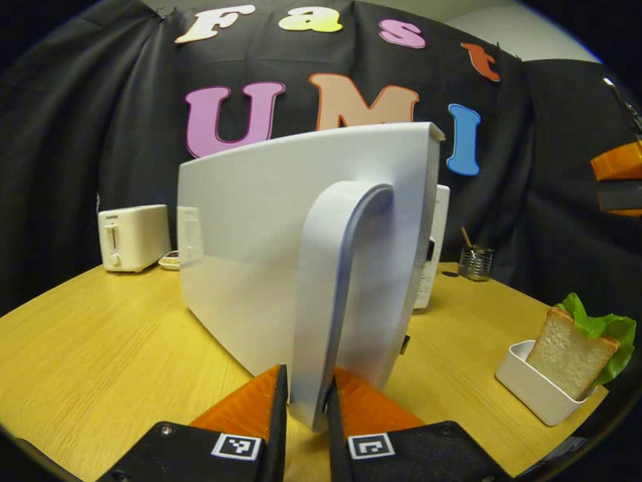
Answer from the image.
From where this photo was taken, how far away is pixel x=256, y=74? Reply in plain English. The depth of pixel x=256, y=74 is 59.8cm.
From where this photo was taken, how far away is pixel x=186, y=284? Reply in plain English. The depth of pixel x=186, y=284 is 30.7cm.
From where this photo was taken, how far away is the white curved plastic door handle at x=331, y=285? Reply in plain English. The depth of the white curved plastic door handle at x=331, y=285 is 9.0cm.
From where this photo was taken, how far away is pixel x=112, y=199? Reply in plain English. The depth of pixel x=112, y=199 is 60.7cm.
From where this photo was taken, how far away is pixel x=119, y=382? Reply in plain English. The depth of pixel x=119, y=382 is 15.6cm.
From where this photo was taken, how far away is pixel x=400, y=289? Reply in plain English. The depth of pixel x=400, y=289 is 10.2cm.
